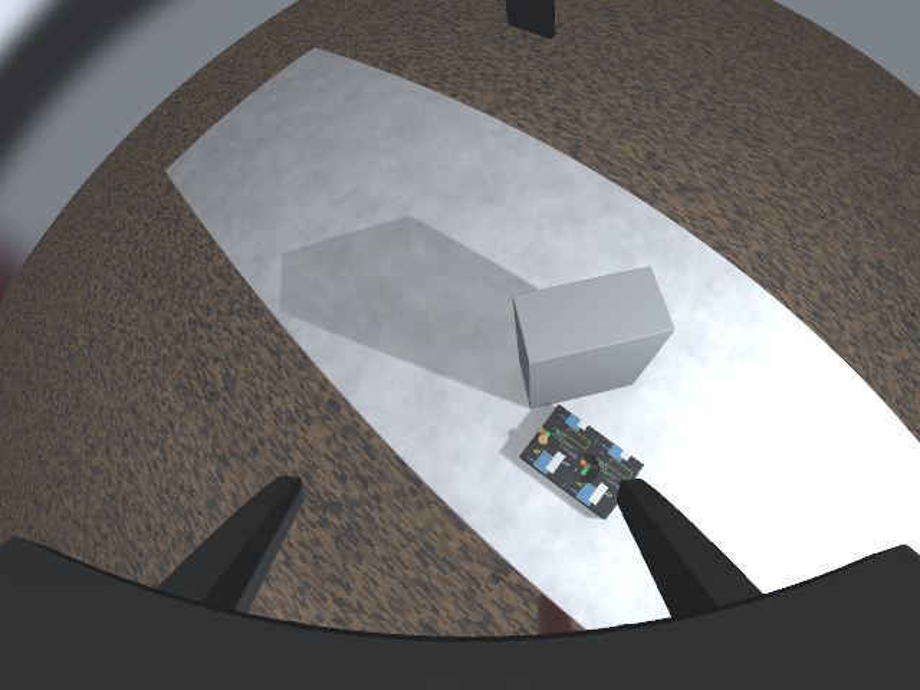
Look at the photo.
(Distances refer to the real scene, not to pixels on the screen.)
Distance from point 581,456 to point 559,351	207 millimetres
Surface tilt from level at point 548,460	0°
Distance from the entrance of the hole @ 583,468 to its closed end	13 millimetres
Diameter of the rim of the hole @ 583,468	39 millimetres
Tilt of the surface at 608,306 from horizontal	0°
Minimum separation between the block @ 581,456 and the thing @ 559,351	6 millimetres
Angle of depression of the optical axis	68°
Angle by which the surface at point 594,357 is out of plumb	0°
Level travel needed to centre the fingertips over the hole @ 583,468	92 millimetres
